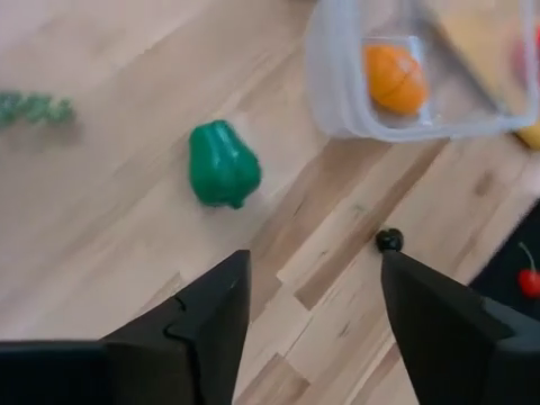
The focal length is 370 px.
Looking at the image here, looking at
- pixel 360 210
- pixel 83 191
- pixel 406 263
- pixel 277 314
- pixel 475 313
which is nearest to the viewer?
pixel 475 313

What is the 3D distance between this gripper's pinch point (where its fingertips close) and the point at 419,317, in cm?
3.4

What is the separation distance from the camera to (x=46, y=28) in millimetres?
231

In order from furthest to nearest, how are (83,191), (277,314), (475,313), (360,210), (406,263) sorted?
(360,210)
(277,314)
(83,191)
(406,263)
(475,313)

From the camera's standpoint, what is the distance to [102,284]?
0.800 ft

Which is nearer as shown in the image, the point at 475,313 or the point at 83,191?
the point at 475,313

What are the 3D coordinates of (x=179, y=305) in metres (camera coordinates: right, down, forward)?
(-0.017, 0.020, 0.070)

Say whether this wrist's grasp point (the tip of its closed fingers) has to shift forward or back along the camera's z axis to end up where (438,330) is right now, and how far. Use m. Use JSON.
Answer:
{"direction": "back", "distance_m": 0.036}

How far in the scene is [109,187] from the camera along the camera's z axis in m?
0.24

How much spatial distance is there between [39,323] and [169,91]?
0.17m

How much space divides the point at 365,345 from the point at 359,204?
0.13m

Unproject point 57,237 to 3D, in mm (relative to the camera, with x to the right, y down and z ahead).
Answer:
(-133, 22, 235)

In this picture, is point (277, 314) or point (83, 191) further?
point (277, 314)

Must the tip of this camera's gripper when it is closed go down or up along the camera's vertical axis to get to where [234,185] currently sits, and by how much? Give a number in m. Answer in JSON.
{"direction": "up", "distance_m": 0.031}

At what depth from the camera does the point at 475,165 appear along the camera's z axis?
14.45 inches

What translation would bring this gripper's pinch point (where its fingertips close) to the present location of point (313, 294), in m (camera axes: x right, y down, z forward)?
(0.020, 0.056, 0.190)

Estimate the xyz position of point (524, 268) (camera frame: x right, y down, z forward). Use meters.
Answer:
(0.279, 0.072, 0.381)

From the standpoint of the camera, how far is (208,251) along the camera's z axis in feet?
0.88

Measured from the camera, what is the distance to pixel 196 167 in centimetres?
23.4

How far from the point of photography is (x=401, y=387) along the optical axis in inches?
13.09

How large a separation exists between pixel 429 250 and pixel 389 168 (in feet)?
0.30

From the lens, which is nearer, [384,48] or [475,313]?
[475,313]

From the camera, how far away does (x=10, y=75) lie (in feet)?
0.74

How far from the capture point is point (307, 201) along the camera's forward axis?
11.66 inches

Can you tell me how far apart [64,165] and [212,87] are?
11.1 centimetres

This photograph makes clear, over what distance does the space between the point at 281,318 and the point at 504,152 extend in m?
0.30

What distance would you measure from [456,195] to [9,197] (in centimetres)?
36.8
